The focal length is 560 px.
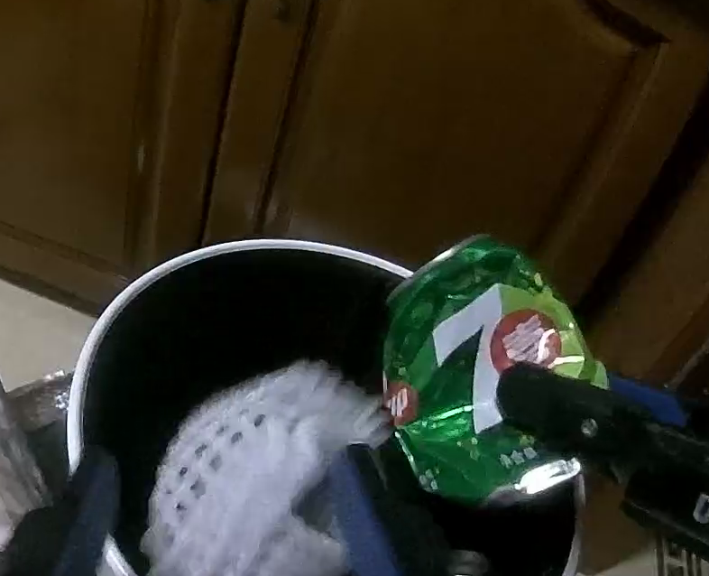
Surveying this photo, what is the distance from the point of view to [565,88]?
1.450 ft

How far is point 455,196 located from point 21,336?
0.616 meters

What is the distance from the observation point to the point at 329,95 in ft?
1.593

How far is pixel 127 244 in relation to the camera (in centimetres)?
63.2

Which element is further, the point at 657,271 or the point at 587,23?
the point at 657,271

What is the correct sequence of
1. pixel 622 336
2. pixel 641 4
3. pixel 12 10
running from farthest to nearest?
pixel 622 336
pixel 12 10
pixel 641 4

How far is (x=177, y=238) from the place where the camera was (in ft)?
2.006

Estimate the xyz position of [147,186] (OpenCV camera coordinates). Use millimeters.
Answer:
(-221, -113, 574)

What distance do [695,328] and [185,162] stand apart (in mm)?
587

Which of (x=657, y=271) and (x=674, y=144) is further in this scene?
(x=657, y=271)

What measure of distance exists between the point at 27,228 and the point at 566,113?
2.138 feet

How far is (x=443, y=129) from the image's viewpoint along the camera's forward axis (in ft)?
1.601

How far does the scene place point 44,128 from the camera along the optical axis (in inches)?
21.42

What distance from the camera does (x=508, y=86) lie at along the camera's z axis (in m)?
0.452

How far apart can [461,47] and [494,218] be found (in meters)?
0.167

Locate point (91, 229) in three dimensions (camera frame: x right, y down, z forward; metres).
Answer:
(-0.317, -0.074, 0.627)

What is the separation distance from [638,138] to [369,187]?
0.878 feet

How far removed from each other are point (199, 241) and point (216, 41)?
23.7 centimetres

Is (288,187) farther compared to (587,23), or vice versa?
(288,187)

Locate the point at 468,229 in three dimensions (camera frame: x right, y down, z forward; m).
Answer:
(0.115, -0.057, 0.547)

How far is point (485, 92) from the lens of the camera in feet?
1.508

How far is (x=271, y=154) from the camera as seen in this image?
1.740ft

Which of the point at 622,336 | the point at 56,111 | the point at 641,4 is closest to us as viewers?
the point at 641,4
